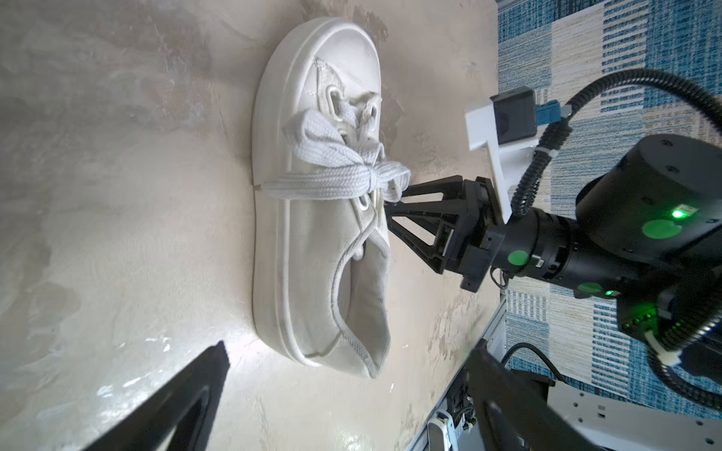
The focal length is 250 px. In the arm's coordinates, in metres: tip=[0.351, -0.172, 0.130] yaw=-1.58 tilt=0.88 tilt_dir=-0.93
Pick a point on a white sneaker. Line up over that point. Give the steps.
White sneaker: at (324, 174)
Spot straight below the gripper: (226, 298)
Gap right in the image: about 0.032 m
Gap up in the image: about 0.076 m
Image right, in the arm's axes = (cos(yaw), sin(yaw)) = (cos(-1.58), sin(-1.58)) = (-0.009, -1.000)
Image up, in the arm's axes = (-sin(yaw), cos(yaw)) = (1.000, -0.009)
Move = gap right * image right + gap up * image up = 0.032 * (-0.009, -1.000) + 0.076 * (1.000, -0.009) = (0.076, -0.033) m
Goal = tip + move = (0.351, -0.172) + (0.076, -0.033) = (0.427, -0.205) m
Distance to move = sqrt(0.076^2 + (-0.033)^2) = 0.083 m
Lined up before the move (within 0.02 m)? 0.083 >= 0.02, so no
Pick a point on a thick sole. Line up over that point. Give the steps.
Thick sole: at (291, 58)
Spot straight below the gripper: (226, 298)
Gap right in the image: about 0.026 m
Gap up in the image: about 0.152 m
Image right, in the arm's axes = (cos(yaw), sin(yaw)) = (cos(-1.58), sin(-1.58)) = (-0.009, -1.000)
Image up, in the arm's axes = (-sin(yaw), cos(yaw)) = (1.000, -0.009)
Move = gap right * image right + gap up * image up = 0.026 * (-0.009, -1.000) + 0.152 * (1.000, -0.009) = (0.152, -0.027) m
Goal = tip + move = (0.351, -0.172) + (0.152, -0.027) = (0.503, -0.199) m
Distance to move = sqrt(0.152^2 + (-0.027)^2) = 0.154 m
Lined up before the move (within 0.02 m)? 0.154 >= 0.02, so no
